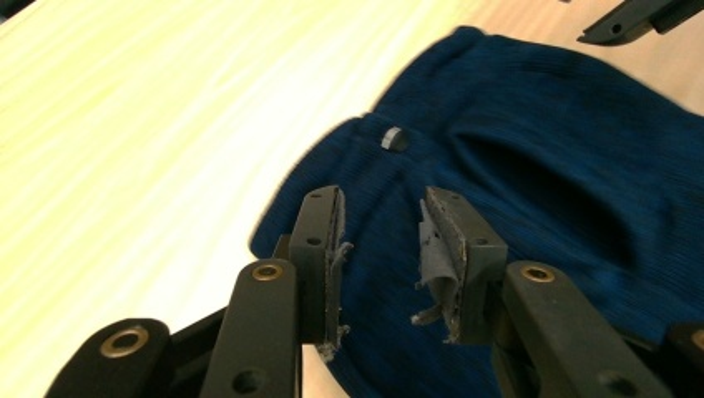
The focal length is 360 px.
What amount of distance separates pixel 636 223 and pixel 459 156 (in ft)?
0.26

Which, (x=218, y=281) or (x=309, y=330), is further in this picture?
(x=218, y=281)

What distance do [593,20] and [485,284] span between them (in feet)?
0.75

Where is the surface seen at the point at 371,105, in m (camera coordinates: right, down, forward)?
(0.011, -0.054, 0.206)

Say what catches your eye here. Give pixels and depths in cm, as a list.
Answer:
- small grey button [394,136]: 18.5 cm
- garment [567,166]: 16.4 cm

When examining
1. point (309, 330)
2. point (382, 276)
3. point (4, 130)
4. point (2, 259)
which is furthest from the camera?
point (4, 130)

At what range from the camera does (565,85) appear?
0.621 ft

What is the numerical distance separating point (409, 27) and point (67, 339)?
0.25 m

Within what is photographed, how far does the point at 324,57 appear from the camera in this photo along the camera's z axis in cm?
22.3

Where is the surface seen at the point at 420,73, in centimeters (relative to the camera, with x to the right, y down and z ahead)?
(4.0, -7.3, 20.8)

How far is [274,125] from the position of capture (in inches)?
8.05

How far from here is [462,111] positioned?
0.19m

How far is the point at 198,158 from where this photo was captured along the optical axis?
0.651 feet

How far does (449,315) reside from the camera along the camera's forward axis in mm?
83

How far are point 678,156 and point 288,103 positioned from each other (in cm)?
19.8

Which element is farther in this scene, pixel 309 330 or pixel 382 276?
pixel 382 276

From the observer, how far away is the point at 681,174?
164 mm

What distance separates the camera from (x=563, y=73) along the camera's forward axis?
0.19 metres
